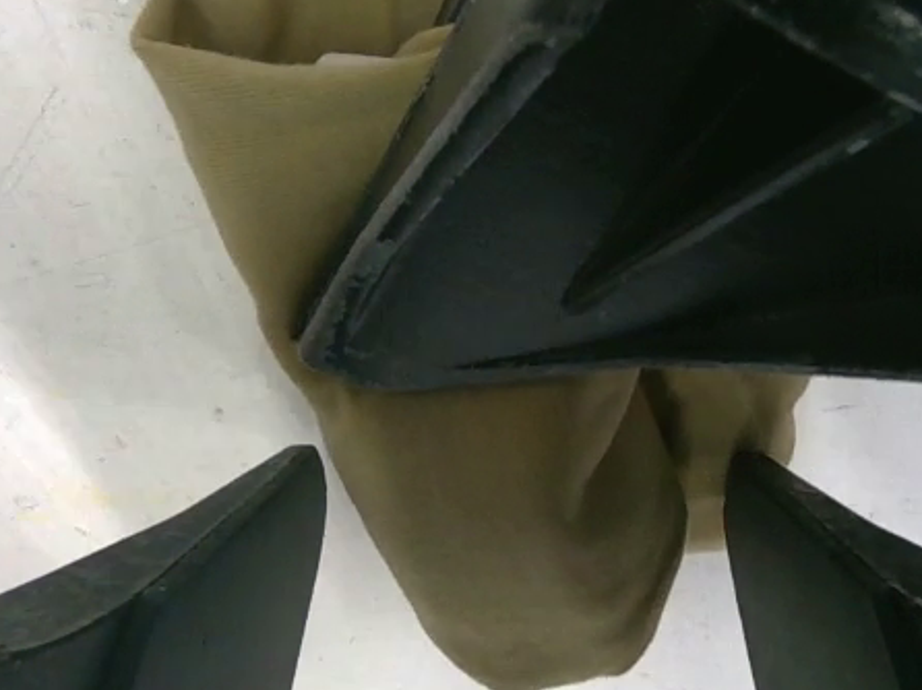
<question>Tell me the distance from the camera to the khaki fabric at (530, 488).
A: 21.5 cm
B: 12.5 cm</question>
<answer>B: 12.5 cm</answer>
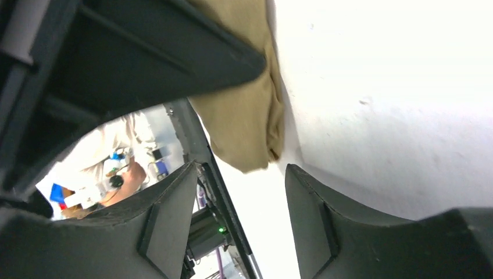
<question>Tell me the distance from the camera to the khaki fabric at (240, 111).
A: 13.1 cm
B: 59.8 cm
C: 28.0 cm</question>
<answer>A: 13.1 cm</answer>
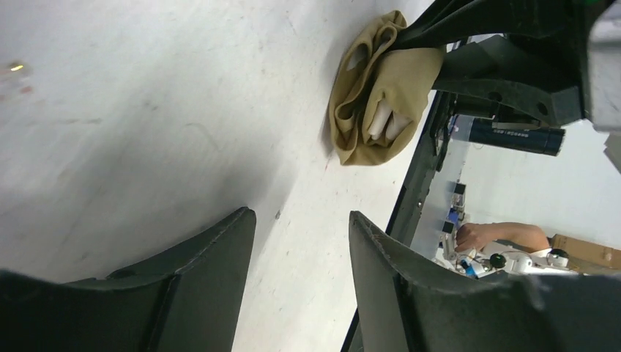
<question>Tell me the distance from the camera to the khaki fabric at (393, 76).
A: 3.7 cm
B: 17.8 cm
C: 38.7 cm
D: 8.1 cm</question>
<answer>B: 17.8 cm</answer>
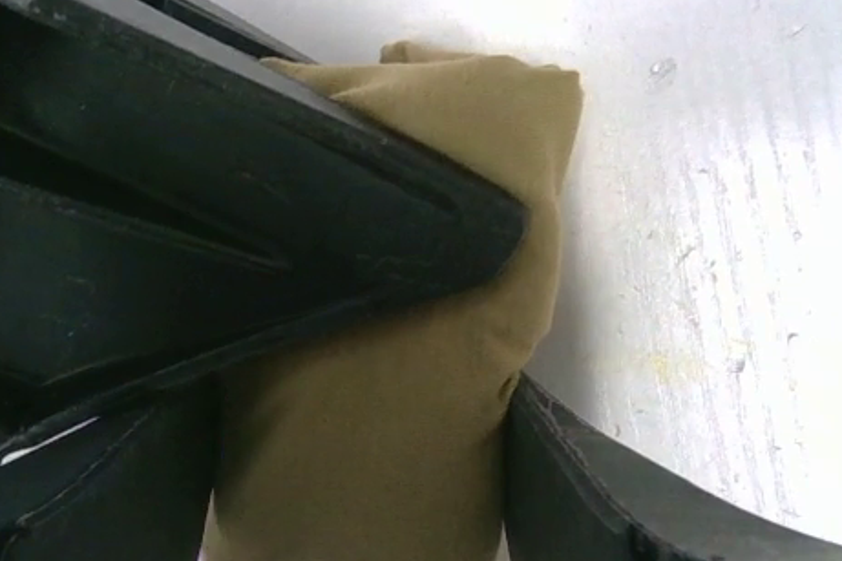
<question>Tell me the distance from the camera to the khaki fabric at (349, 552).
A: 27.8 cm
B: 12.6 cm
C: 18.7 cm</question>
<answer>B: 12.6 cm</answer>
